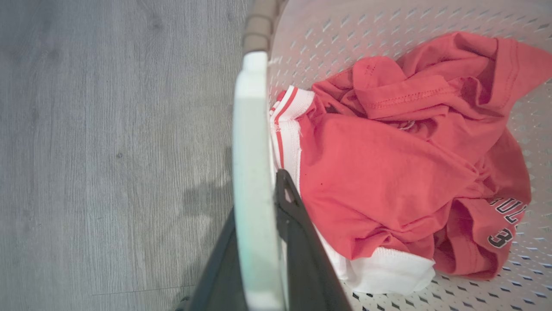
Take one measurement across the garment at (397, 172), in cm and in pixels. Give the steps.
Actual size ≈ 18.0 cm
Endpoints: (382, 262), (420, 46)
Size in pixels = √((420 − 382)² + (262 − 46)²) = 219 px
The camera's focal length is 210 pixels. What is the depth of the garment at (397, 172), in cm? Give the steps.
Distance = focal length × actual size ÷ size in pixels = 210 × 18.0 ÷ 219 = 17.3 cm
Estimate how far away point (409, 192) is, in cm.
16.5
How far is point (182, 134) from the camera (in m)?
0.375
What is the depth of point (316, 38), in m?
0.138
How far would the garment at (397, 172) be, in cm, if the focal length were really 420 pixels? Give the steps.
Distance = focal length × actual size ÷ size in pixels = 420 × 18.0 ÷ 219 = 34.5 cm
